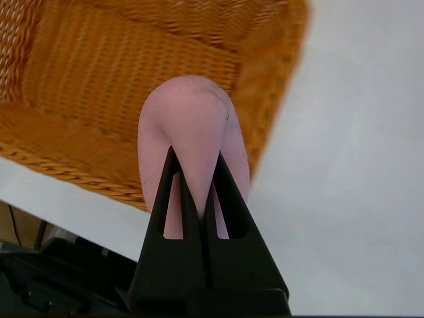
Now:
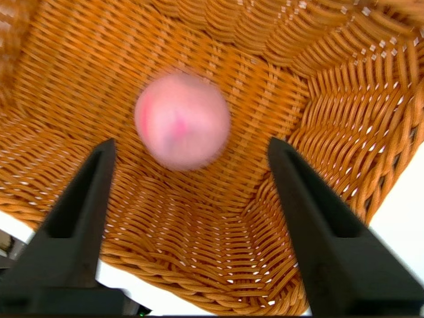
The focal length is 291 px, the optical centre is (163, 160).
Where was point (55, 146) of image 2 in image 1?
[52, 124]
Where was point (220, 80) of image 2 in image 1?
[171, 62]
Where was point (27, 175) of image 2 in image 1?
[31, 135]
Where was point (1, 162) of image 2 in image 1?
[12, 128]
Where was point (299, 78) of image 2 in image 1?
[231, 51]
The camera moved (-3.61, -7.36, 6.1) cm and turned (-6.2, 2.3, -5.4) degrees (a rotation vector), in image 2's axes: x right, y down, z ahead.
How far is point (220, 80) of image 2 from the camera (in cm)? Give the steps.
In image 1: (171, 62)
Lens distortion: small
Without the rotation = (171, 62) rotated by (6.2, -2.3, 5.4) degrees = (171, 26)
Disparity in y = 26 - 80 = -54 px
Pixels from centre = 26 - 160 = -134 px
Depth = (focal length · move down - pixels from centre · move ahead) / disparity = (291 · (-7.36) - (-134) · 6.1) / (-54) = (-2141.76 - (-817.4)) / (-54) = -1324.36 / (-54) = 24.5 cm
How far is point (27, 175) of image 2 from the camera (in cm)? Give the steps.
In image 1: (31, 135)
Lens distortion: small
Without the rotation = (31, 135) rotated by (6.2, -2.3, 5.4) degrees = (19, 89)
Disparity in y = 89 - 175 = -86 px
Pixels from centre = 89 - 160 = -71 px
Depth = (focal length · move down - pixels from centre · move ahead) / disparity = (291 · (-7.36) - (-71) · 6.1) / (-86) = (-2141.76 - (-433.1)) / (-86) = -1708.66 / (-86) = 19.9 cm
